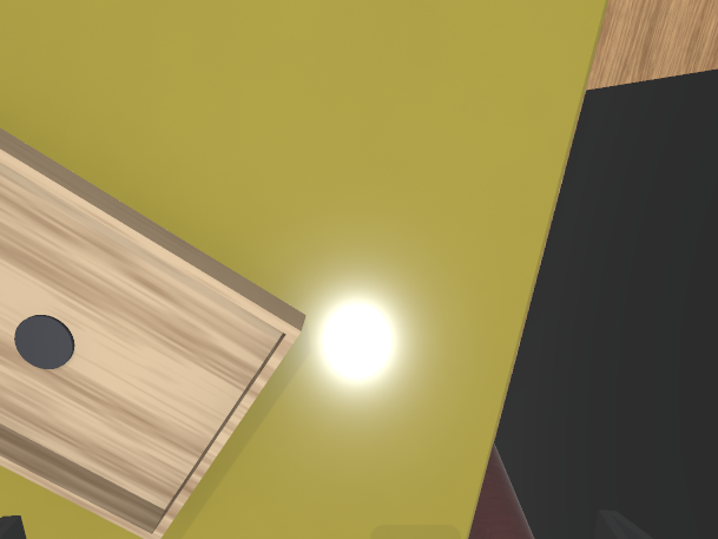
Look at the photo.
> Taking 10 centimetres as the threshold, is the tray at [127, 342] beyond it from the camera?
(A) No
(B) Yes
B
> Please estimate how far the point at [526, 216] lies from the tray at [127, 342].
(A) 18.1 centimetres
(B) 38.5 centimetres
A
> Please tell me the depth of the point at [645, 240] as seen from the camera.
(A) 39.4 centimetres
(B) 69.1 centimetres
B
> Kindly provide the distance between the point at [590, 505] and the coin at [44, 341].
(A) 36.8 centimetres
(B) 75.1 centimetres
B
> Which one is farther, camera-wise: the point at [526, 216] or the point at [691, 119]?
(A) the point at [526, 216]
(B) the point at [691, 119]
B
